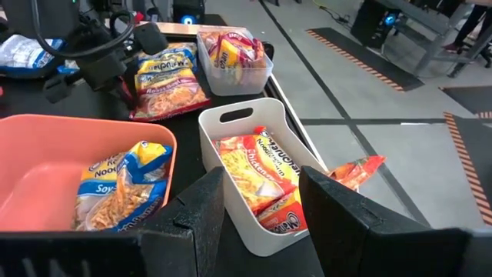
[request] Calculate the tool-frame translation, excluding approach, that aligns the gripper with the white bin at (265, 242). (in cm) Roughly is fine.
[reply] 1 centimetre to the right, then 13 centimetres down
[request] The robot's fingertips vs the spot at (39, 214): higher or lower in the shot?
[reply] higher
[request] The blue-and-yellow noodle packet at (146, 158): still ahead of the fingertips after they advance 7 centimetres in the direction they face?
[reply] yes
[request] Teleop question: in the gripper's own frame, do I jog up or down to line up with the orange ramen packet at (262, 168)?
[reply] down
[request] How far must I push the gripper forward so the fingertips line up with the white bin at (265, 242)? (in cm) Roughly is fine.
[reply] roughly 10 centimetres
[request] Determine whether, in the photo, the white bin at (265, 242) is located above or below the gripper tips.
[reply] below
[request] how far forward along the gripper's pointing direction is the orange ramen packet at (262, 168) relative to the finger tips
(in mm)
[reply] roughly 211 millimetres
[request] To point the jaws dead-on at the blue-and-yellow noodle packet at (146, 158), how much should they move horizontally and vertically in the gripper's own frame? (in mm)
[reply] 120 millimetres to the left, then 65 millimetres down
